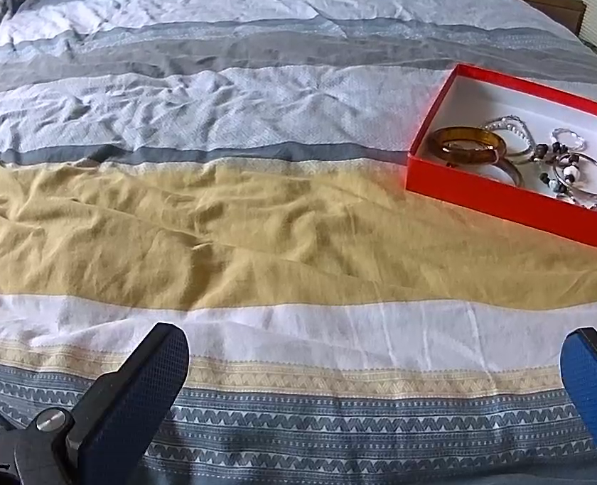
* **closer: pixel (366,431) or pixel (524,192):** pixel (366,431)
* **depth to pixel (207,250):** 32.6 cm
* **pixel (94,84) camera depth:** 53.9 cm
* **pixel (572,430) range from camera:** 20.2 cm
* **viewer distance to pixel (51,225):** 34.3 cm
